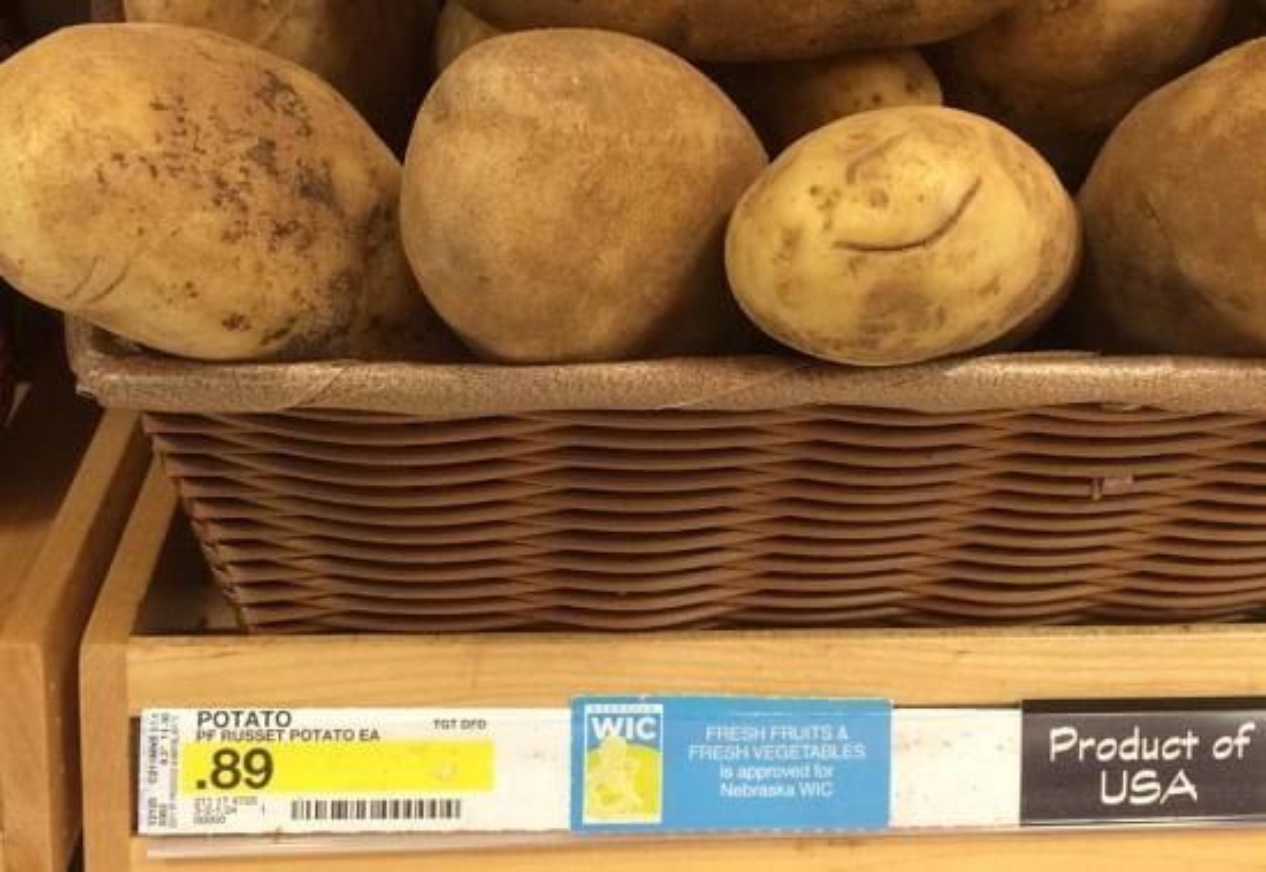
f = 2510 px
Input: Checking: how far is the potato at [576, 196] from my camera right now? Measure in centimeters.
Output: ~60.9 cm.
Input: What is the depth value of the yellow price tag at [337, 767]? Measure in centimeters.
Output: ~66.3 cm.
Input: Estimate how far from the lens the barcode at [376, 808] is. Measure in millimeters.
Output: ~665 mm.
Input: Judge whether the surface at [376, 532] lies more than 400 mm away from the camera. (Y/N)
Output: Y.
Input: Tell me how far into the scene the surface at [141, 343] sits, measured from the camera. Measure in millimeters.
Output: ~621 mm.
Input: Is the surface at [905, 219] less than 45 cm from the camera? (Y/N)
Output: N.
